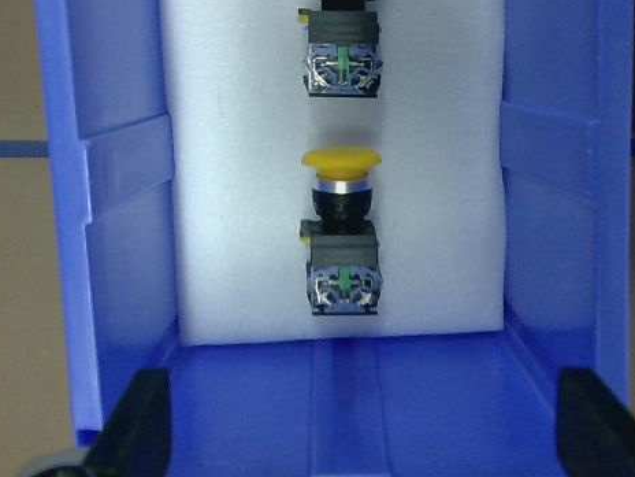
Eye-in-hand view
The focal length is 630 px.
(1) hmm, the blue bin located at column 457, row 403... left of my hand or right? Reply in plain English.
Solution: Right.
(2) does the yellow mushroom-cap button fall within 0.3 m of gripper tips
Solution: yes
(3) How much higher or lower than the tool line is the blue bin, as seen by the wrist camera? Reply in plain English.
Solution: Shift 0.061 m down to line up.
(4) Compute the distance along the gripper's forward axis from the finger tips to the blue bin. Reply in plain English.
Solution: About 0.102 m, forward only.
